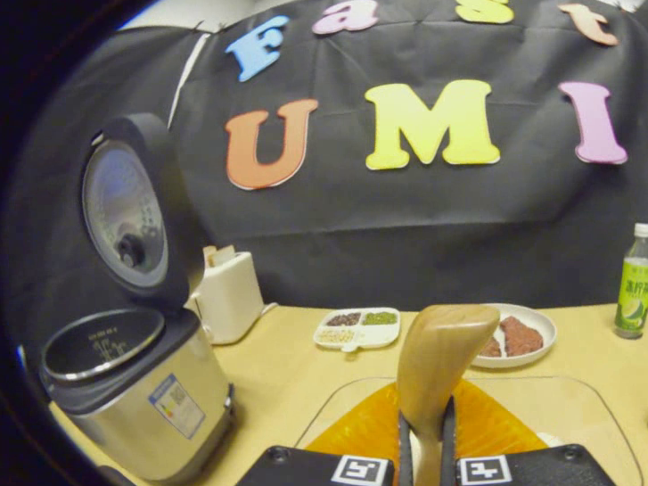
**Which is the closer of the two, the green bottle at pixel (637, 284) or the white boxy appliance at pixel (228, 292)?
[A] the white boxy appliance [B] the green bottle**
[B]

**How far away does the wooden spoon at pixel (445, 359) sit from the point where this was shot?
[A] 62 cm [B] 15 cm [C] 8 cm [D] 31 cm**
[C]

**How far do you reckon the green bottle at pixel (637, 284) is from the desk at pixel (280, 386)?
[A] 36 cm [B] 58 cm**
[B]

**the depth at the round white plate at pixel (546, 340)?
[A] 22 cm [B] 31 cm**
[B]

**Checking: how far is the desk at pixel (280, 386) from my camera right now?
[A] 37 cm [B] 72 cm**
[A]

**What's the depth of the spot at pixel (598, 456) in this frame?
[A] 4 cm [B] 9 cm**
[B]

